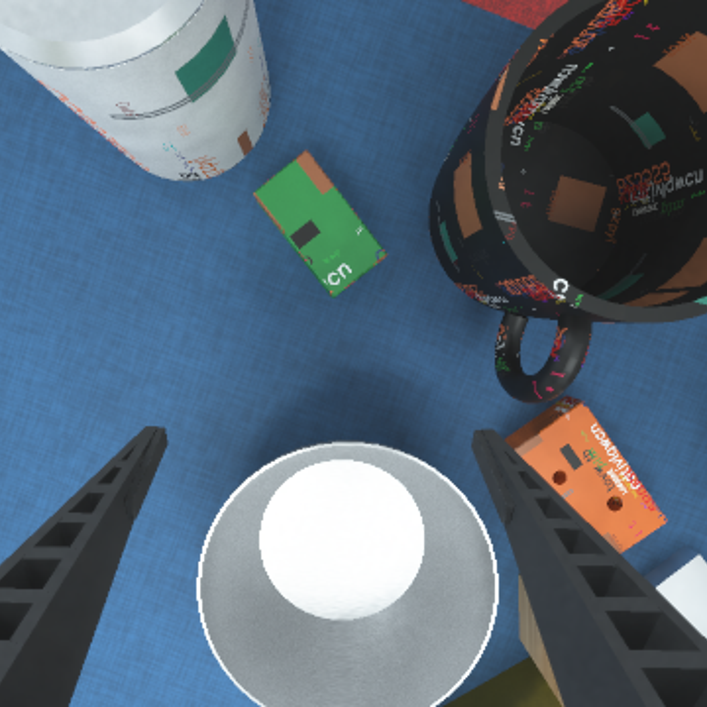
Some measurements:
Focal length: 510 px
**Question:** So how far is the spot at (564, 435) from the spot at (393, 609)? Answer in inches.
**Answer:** 4.4 inches

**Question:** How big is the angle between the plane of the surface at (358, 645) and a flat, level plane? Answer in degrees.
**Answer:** 60 degrees

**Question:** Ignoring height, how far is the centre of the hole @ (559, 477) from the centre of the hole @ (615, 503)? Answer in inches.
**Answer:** 1.1 inches

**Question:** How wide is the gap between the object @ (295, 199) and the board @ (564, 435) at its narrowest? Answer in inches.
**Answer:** 3.9 inches

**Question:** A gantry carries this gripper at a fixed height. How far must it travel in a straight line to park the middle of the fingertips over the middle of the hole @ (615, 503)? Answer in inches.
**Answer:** 5.4 inches

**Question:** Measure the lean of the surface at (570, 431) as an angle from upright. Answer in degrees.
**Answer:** 90 degrees

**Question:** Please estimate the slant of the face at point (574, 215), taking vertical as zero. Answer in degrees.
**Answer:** 90 degrees

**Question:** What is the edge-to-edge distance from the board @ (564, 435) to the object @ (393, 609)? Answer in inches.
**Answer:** 1.4 inches

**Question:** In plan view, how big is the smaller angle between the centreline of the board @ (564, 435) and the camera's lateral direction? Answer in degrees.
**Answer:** 54 degrees

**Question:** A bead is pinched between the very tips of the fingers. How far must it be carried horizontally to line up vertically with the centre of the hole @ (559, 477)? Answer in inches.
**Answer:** 4.3 inches

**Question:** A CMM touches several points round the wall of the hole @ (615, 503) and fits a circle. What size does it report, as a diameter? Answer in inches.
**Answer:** 0.3 inches

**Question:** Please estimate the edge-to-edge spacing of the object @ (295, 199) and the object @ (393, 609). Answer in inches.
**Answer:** 2.3 inches

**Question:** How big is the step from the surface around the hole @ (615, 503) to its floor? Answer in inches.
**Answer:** 0.3 inches

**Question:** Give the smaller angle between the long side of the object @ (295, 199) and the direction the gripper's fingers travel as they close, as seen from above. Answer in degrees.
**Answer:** 51 degrees

